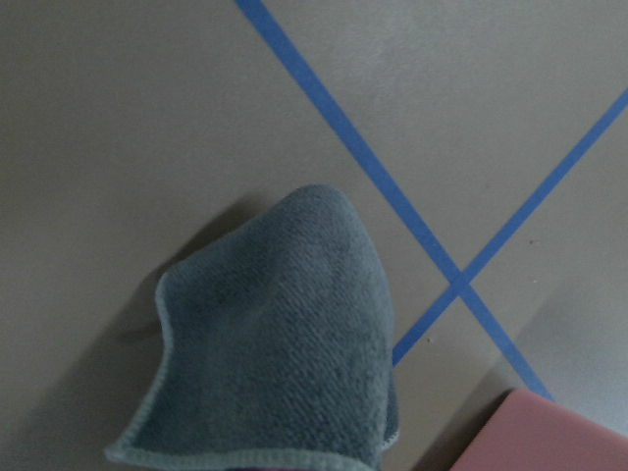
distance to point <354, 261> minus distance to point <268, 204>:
-2.0 inches.
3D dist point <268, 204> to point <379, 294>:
3.1 inches.
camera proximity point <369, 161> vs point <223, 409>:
Point <223, 409>.
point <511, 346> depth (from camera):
12.1 inches.
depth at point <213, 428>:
6.1 inches.
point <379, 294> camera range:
6.8 inches.
